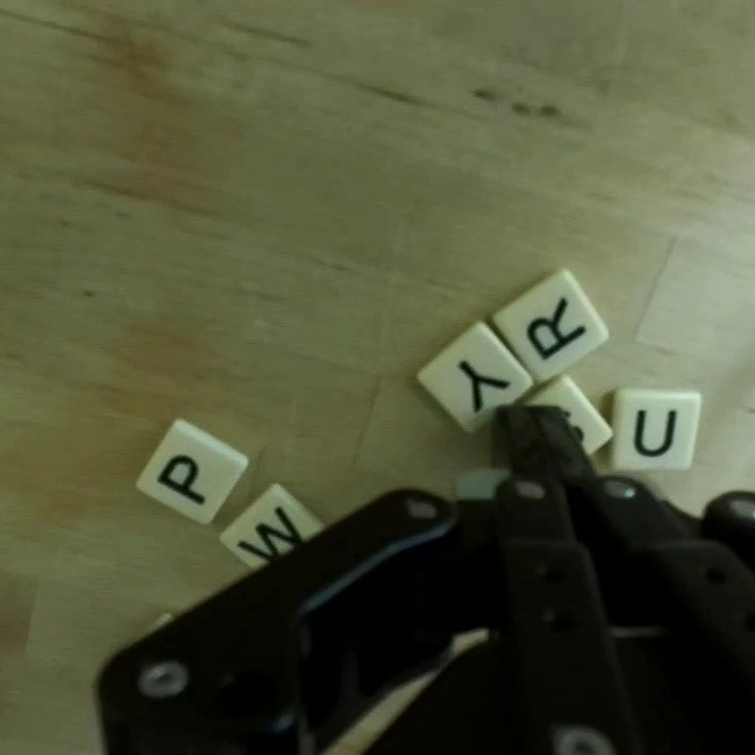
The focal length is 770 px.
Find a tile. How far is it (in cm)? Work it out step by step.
Pixel: (575, 409)
Endpoints: (543, 386), (610, 439)
Span in pixels = √((610 - 543)² + (439 - 386)²) = 85 px
True span ≈ 2.0 cm
Depth = focal length · true span / span in pixels = 770 · 2.0 / 85 = 18.1 cm
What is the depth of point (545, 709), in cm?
7.3
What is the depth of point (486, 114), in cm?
15.4
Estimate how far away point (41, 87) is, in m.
0.149
